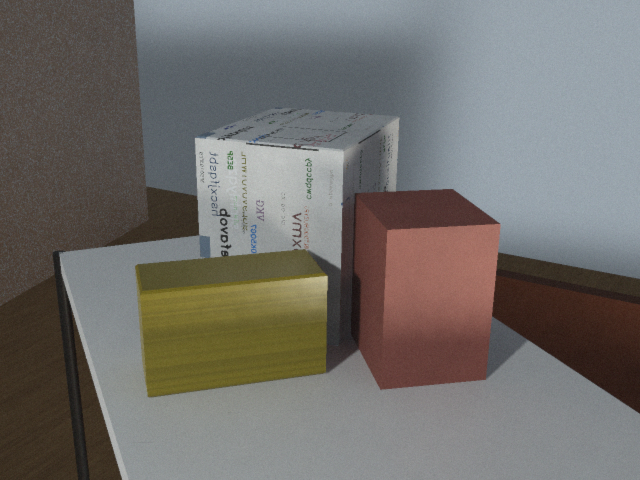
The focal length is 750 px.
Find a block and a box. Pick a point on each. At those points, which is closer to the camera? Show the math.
Block: pixel (422, 286), depth ≈ 31.7 cm
Box: pixel (294, 189), depth ≈ 35.0 cm
Depths: 31.7 < 35.0
Closer: block
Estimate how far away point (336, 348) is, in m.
0.367
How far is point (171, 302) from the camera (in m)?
0.309
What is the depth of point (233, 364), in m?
0.327
